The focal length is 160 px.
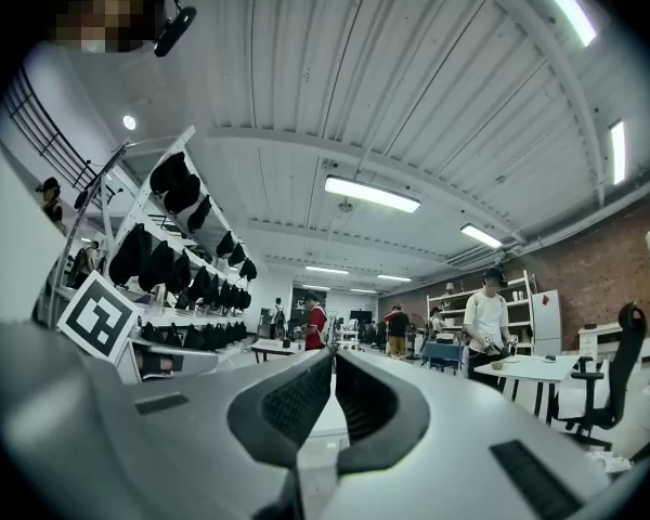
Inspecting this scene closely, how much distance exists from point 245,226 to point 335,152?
2.351 meters

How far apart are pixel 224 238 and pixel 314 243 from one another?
107.05 inches

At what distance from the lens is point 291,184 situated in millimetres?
2262

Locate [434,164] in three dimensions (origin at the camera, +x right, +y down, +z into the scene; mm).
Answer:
(1299, -1177, 1583)

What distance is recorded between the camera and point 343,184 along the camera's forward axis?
170.1cm

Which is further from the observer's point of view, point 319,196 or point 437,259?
point 437,259

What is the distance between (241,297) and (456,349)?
3.151m

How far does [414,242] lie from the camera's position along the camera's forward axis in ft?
11.251

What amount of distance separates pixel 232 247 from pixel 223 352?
1.222 metres

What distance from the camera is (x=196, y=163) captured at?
181.0 centimetres

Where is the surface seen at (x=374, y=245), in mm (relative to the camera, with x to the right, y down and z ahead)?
(1090, -330, 3522)

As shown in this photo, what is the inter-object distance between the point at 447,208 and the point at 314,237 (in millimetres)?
2498

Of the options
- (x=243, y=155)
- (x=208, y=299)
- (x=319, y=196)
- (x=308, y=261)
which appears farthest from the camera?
(x=308, y=261)

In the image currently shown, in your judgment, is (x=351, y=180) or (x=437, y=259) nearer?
(x=351, y=180)

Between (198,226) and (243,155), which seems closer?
(198,226)

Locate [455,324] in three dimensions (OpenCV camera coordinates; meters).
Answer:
(3.404, 1.660, 3.356)

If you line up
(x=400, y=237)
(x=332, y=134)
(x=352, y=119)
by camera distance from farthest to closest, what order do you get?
(x=400, y=237)
(x=332, y=134)
(x=352, y=119)

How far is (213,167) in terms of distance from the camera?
6.296 feet

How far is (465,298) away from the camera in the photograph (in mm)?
3450

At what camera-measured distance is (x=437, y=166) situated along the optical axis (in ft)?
5.256

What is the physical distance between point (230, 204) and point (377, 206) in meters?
2.591

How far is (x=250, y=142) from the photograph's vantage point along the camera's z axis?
1.421 meters

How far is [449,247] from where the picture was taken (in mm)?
3404
